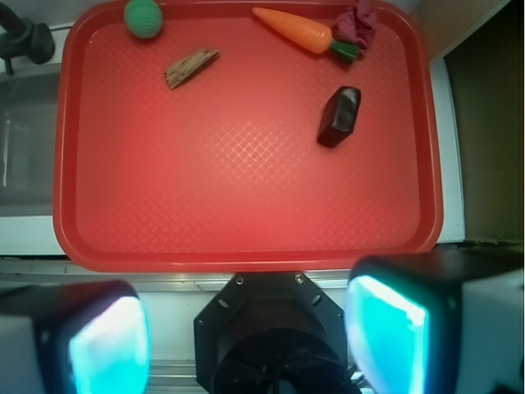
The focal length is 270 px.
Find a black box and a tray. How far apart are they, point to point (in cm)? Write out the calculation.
Black box: at (340, 116), depth: about 24.6 cm
Tray: at (246, 222), depth: about 27.7 cm
Difference across the image: about 13.3 cm
Depth difference = 27.7 - 24.6 = 3.1 cm
Straight-line distance = sqrt(difference across the image^2 + depth difference^2) = sqrt(13.3^2 + 3.1^2) = 13.7 cm
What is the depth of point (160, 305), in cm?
27.1
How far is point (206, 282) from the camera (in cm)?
27.2
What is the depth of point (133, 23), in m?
0.254
